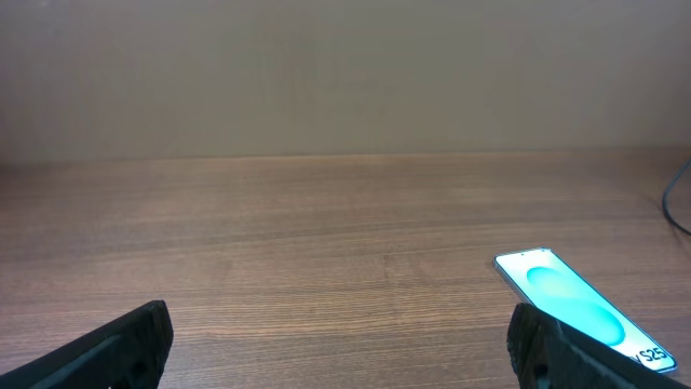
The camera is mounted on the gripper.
- Give the depth of the point at column 80, row 309 relative to the camera. Measure in meters. Number only.
= 0.315
- Give the depth of the point at column 427, row 170 relative to the camera. Measure in meters. Number only.
= 0.572
- Give the depth of the point at column 220, row 138 relative to the camera. Measure in meters. Number only.
= 0.593
- Give the depth of the point at column 81, row 264 relative to the camera. Measure in meters. Number only.
= 0.367
- Give the depth of the point at column 512, row 111 relative to the camera. Measure in meters. Number only.
= 0.609
- Give the depth of the point at column 632, row 189 relative to the camera. Measure in meters. Number only.
= 0.520
